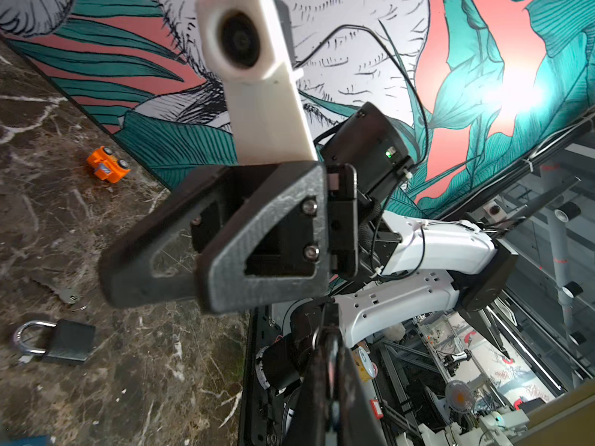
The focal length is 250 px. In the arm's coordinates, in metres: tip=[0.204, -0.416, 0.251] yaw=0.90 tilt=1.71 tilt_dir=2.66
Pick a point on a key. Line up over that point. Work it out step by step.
Key: at (66, 294)
Going straight down, the gripper lands: below the image
Error right in the image ≈ -0.113 m
Error up in the image ≈ 0.145 m
Image right, in the arm's axes = (cos(yaw), sin(yaw)) = (cos(0.90), sin(0.90)) = (0.622, 0.783)
Image up, in the arm's axes = (-sin(yaw), cos(yaw)) = (-0.783, 0.622)
Move = error right * image right + error up * image up = -0.113 * (0.622, 0.783) + 0.145 * (-0.783, 0.622) = (-0.184, 0.002) m
Target = tip + move = (0.204, -0.416) + (-0.184, 0.002) = (0.020, -0.414) m
Distance to move = sqrt((-0.184)^2 + 0.002^2) = 0.184 m
Lined up to begin with (within 0.02 m)? 0.184 >= 0.02, so no
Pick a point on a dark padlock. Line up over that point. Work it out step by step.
Dark padlock: at (68, 349)
Going straight down, the gripper lands: below the image
Error right in the image ≈ -0.071 m
Error up in the image ≈ 0.109 m
Image right, in the arm's axes = (cos(yaw), sin(yaw)) = (cos(0.90), sin(0.90)) = (0.622, 0.783)
Image up, in the arm's axes = (-sin(yaw), cos(yaw)) = (-0.783, 0.622)
Move = error right * image right + error up * image up = -0.071 * (0.622, 0.783) + 0.109 * (-0.783, 0.622) = (-0.130, 0.012) m
Target = tip + move = (0.204, -0.416) + (-0.130, 0.012) = (0.074, -0.404) m
Distance to move = sqrt((-0.130)^2 + 0.012^2) = 0.131 m
Lined up to begin with (within 0.02 m)? 0.131 >= 0.02, so no
